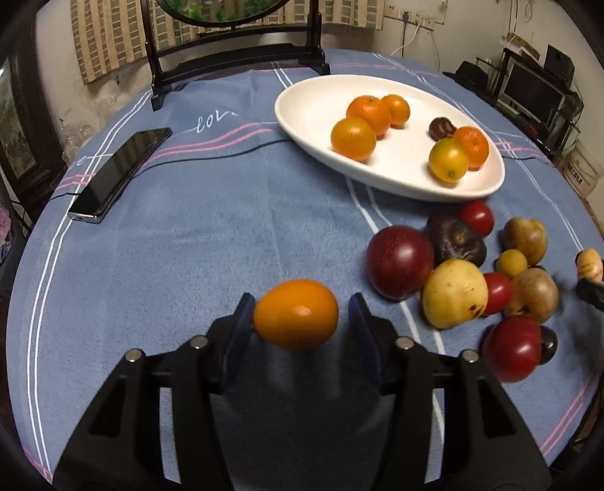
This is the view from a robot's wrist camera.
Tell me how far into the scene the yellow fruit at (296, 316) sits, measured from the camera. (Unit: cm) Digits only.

9

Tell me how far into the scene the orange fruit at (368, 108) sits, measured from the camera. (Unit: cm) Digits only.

19

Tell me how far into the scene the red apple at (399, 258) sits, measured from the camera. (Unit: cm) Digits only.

10

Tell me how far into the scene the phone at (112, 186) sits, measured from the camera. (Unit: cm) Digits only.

17

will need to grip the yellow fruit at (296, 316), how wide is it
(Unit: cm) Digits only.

4

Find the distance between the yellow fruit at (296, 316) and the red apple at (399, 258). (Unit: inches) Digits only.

2

